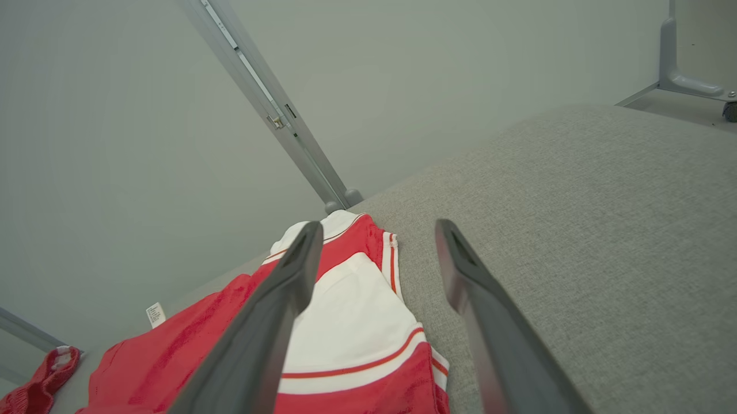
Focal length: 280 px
1. Let me know the depth of point (102, 237).
A) 313 mm
B) 454 mm
C) 659 mm
D) 215 mm
C)
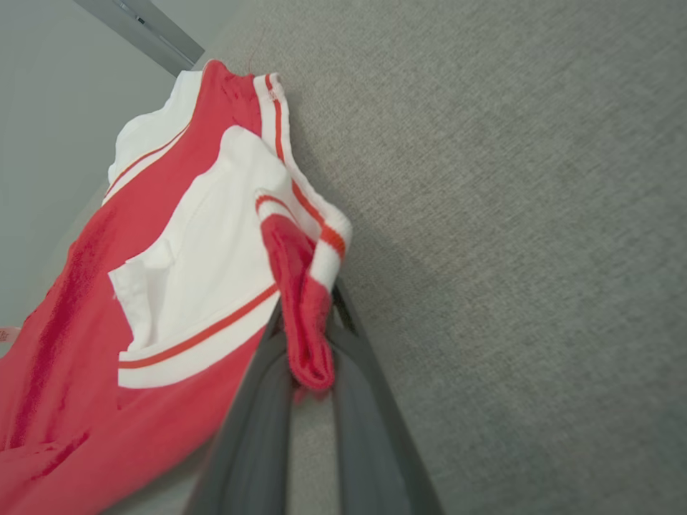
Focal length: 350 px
2. Let me know the depth of point (210, 234).
A) 35 mm
B) 78 mm
C) 374 mm
D) 170 mm
D)
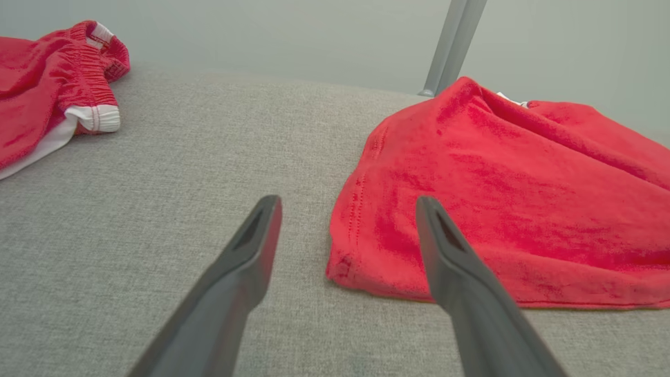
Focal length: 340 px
3. Let me know the depth of point (527, 205).
A) 2011 mm
B) 947 mm
C) 210 mm
D) 446 mm
C)
